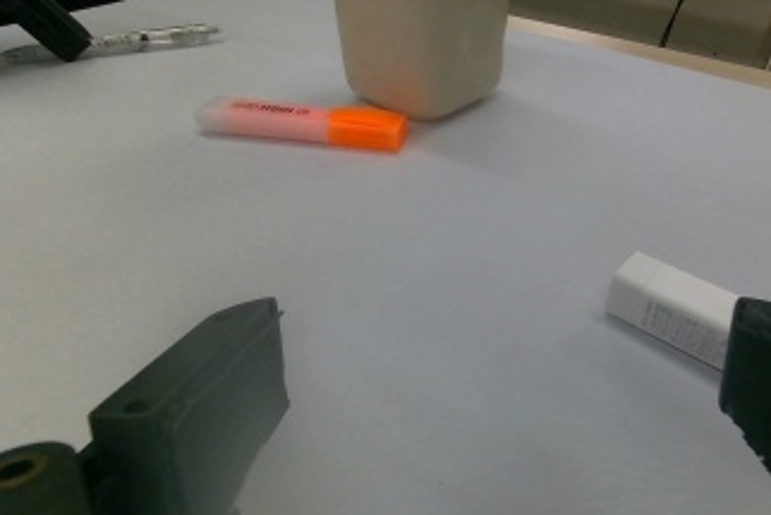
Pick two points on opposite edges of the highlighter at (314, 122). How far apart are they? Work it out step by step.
Actual span ~ 11.9 cm
Endpoints: (200, 111), (405, 132)
Span in pixels = sqrt((405 - 200)**2 + (132 - 111)**2) = 206 px
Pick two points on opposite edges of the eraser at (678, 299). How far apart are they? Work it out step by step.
Actual span ~ 2.4 cm
Endpoints: (659, 338), (690, 276)
Span in pixels = sqrt((690 - 659)**2 + (338 - 276)**2) = 69 px
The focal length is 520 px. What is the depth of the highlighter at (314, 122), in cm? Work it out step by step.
Distance = focal length * actual span / span in pixels = 520 * 11.9 / 206 = 30.0 cm
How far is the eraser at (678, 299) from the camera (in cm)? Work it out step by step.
Distance = focal length * actual span / span in pixels = 520 * 2.4 / 69 = 18.1 cm
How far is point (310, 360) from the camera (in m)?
0.179
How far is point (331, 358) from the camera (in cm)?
18.0
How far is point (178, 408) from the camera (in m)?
0.062
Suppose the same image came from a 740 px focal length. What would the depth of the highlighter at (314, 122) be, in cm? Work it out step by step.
Distance = focal length * actual span / span in pixels = 740 * 11.9 / 206 = 42.7 cm
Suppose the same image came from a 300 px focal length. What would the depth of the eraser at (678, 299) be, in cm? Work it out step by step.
Distance = focal length * actual span / span in pixels = 300 * 2.4 / 69 = 10.4 cm
